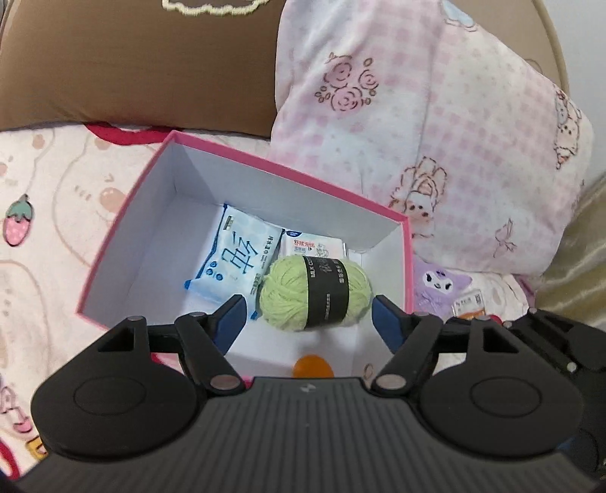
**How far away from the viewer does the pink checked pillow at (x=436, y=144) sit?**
340 mm

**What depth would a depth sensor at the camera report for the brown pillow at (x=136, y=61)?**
279 mm

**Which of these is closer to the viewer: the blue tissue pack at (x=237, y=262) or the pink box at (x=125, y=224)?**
The pink box

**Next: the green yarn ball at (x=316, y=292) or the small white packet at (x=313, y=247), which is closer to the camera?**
The green yarn ball

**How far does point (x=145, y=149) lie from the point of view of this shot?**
351 mm

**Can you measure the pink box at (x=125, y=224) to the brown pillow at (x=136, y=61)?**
246 mm

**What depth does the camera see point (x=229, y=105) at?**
346 mm

